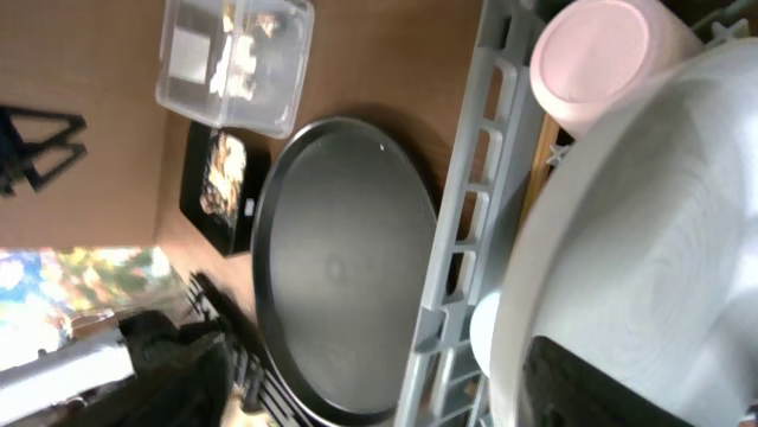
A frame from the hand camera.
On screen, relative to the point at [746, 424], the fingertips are higher.
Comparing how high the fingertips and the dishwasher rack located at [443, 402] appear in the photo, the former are higher.
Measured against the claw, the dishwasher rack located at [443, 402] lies right.
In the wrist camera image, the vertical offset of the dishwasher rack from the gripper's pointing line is 0.166 m down.
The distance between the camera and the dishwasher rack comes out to 0.274 m.
